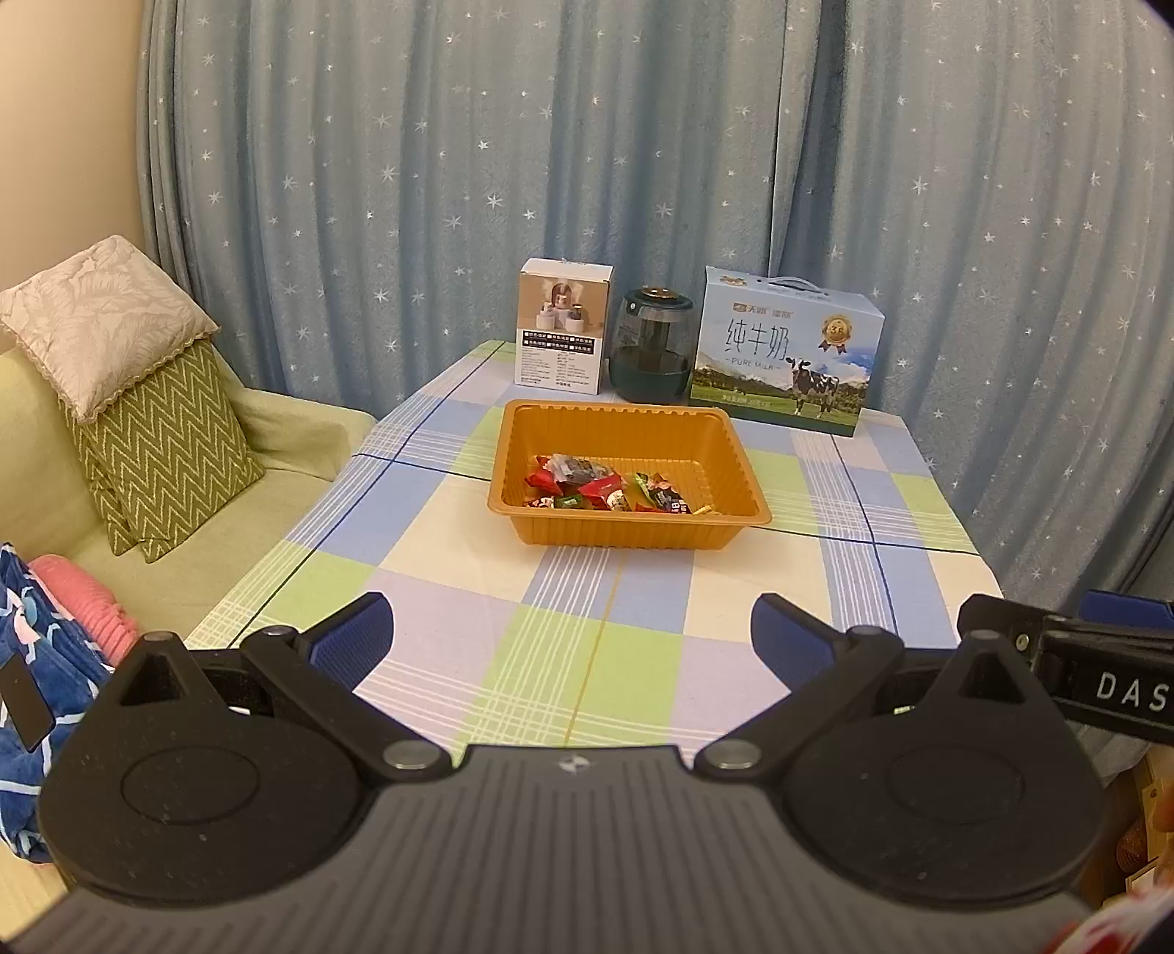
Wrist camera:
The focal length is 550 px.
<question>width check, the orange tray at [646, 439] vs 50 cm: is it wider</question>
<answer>No</answer>
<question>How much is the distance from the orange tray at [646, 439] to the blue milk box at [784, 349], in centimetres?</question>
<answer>27.0 cm</answer>
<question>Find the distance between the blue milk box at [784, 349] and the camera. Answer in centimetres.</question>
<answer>75.4 cm</answer>
